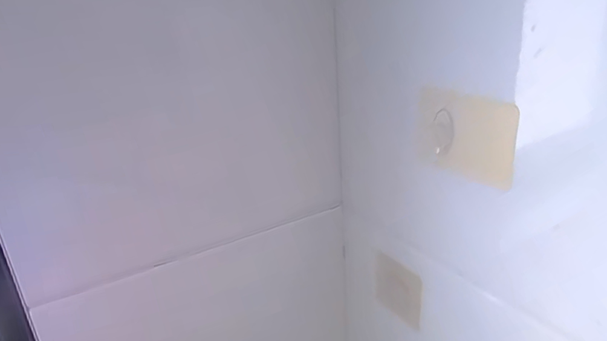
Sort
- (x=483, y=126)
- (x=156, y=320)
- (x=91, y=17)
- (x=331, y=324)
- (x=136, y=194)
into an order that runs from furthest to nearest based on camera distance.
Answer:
(x=136, y=194), (x=331, y=324), (x=156, y=320), (x=91, y=17), (x=483, y=126)

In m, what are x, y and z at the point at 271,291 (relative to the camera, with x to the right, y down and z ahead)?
(-0.037, 0.139, 0.503)

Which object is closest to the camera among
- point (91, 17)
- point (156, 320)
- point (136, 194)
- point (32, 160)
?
point (91, 17)

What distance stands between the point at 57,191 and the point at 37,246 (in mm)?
89

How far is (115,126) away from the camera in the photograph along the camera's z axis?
0.575 metres

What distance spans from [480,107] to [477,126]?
0.014m

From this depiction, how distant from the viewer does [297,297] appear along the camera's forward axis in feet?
1.686

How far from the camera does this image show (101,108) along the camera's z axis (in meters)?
0.549

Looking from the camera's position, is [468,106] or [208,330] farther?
[208,330]

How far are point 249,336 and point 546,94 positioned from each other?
2.673ft

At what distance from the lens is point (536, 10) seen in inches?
33.15

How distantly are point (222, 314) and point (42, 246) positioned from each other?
336mm

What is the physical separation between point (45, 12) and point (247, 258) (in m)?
0.312

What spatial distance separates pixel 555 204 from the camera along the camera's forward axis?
3.422 ft

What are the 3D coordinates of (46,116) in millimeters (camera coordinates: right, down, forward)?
(-320, -67, 549)

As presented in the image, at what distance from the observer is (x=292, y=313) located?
52.0 cm

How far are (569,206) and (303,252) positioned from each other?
82.7 cm

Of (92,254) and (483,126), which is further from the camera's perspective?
(92,254)

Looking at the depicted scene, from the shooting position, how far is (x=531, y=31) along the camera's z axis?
865mm

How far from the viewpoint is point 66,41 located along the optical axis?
45.5 centimetres

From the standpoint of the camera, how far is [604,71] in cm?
91.7

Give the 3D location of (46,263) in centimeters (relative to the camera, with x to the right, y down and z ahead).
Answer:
(-38.3, 13.9, 65.8)

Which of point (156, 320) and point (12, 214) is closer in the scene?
point (156, 320)
